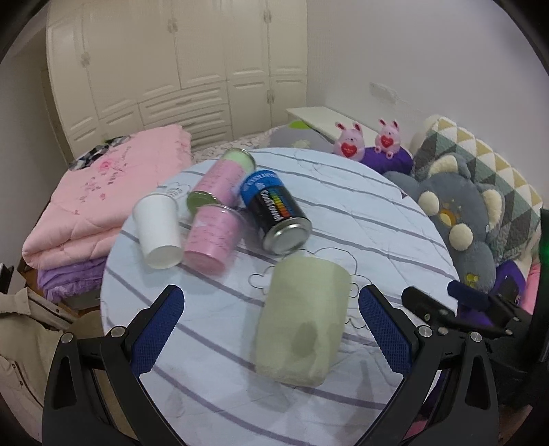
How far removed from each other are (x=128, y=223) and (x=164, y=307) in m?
0.314

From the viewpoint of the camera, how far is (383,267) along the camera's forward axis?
0.244 meters

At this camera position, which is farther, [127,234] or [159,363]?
[127,234]

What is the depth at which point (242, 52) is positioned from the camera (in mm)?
1327

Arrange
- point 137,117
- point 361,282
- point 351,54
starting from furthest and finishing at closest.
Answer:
1. point 137,117
2. point 351,54
3. point 361,282

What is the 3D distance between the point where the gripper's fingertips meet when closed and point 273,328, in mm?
48

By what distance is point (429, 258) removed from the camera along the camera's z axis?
0.245m

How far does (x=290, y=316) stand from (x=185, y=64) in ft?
6.164

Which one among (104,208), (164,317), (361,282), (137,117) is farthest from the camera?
(137,117)

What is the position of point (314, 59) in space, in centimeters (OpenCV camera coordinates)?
(40.4, -149.2, 143.1)

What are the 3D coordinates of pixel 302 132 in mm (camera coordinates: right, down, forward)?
(198, -558, 1173)

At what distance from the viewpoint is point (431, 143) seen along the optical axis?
672mm

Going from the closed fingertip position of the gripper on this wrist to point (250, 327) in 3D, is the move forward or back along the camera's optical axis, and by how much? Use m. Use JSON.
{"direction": "forward", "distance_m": 0.071}

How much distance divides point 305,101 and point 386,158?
1480mm

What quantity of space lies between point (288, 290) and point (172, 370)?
150 mm

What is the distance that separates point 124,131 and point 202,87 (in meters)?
0.772

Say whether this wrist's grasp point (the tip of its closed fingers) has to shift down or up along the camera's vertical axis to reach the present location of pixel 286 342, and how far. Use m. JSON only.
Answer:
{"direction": "down", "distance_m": 0.051}

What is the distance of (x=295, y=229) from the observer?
0.783ft

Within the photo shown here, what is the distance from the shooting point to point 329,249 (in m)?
0.271

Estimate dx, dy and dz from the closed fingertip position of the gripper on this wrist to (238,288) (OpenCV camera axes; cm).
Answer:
(-3.6, 3.8, 10.6)

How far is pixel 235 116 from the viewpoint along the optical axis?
1723 millimetres

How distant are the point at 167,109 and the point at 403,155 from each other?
5.681 ft

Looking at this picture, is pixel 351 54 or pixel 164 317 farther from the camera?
pixel 351 54

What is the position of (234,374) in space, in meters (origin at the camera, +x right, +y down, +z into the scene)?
(-0.034, 0.143, 0.165)

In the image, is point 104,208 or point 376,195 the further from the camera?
point 104,208

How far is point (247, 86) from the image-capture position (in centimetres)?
156.9

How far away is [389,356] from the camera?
6.8 centimetres
